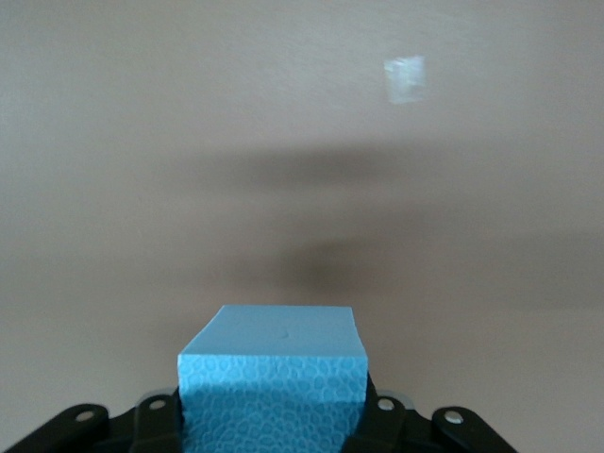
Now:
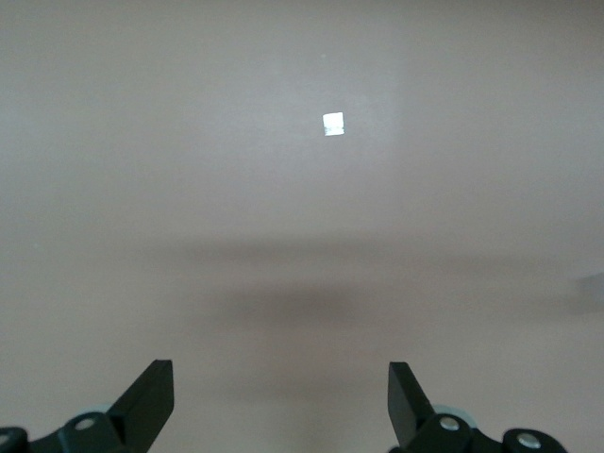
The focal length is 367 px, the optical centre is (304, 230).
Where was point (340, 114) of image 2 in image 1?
[420, 60]
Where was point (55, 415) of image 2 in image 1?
out of view
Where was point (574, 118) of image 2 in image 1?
out of view
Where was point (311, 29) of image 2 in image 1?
out of view
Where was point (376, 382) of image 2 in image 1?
out of view
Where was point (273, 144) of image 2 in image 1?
[294, 131]
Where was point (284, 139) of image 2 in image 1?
[315, 119]
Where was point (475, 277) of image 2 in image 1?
out of view
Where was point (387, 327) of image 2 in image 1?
[496, 421]
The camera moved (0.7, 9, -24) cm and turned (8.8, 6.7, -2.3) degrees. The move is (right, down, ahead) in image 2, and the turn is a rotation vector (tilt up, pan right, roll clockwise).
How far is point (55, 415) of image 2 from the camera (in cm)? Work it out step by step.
Match in image 1: out of view, so can't triangulate
Estimated depth ≈ 59.1 cm
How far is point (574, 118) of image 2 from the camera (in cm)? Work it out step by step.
Match in image 1: out of view, so can't triangulate
Estimated depth ≈ 52.7 cm
